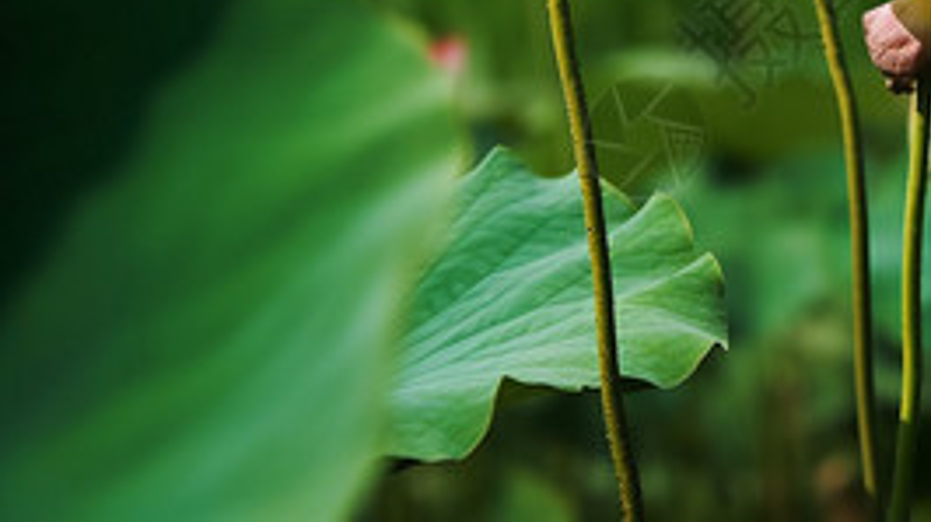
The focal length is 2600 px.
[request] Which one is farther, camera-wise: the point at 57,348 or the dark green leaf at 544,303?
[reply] The dark green leaf at 544,303
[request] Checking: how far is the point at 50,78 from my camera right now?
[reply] ~4.4 ft
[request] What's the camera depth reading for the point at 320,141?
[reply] ~4.3 ft
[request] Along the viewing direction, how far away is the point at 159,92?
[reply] ~4.3 ft
